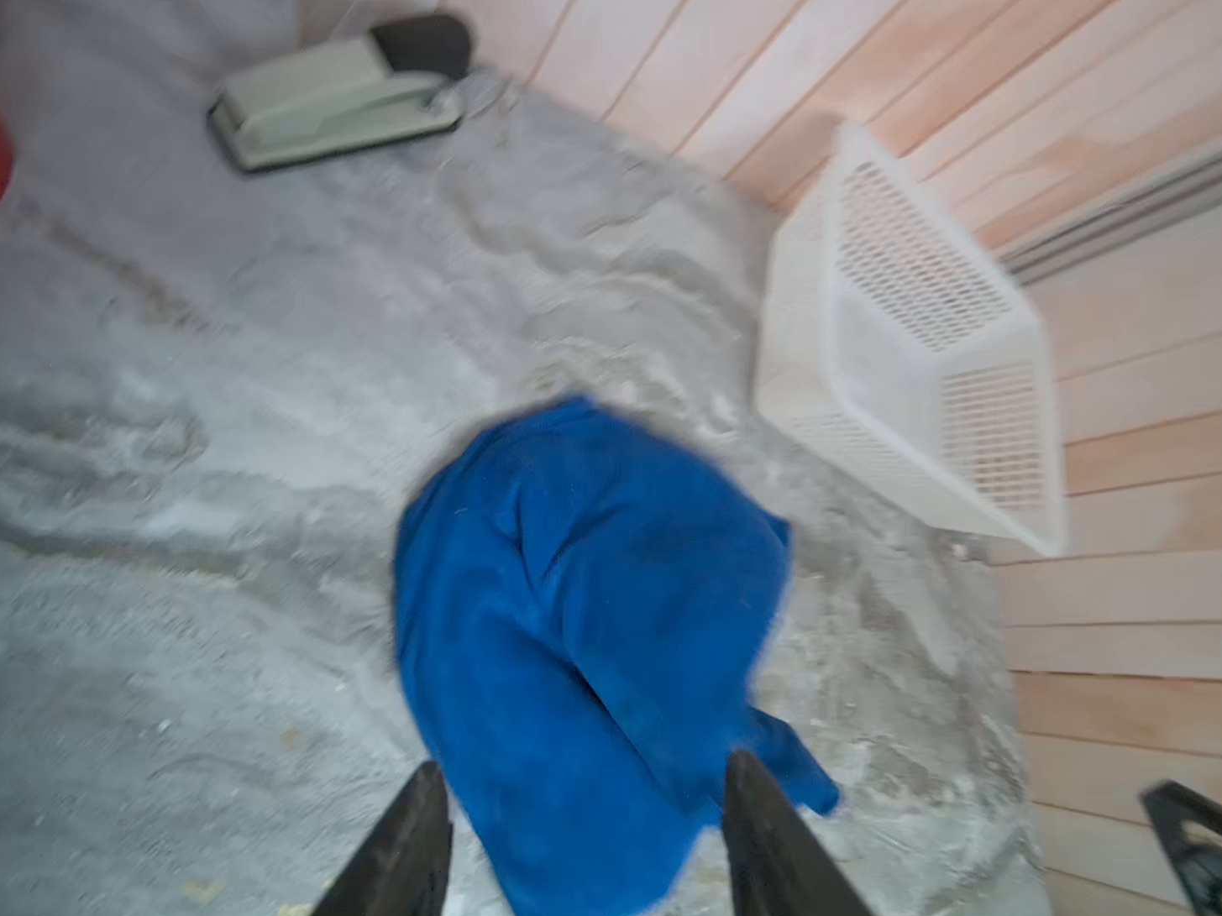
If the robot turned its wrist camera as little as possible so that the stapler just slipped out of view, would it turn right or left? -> right
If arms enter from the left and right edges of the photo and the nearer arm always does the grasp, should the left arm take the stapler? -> yes
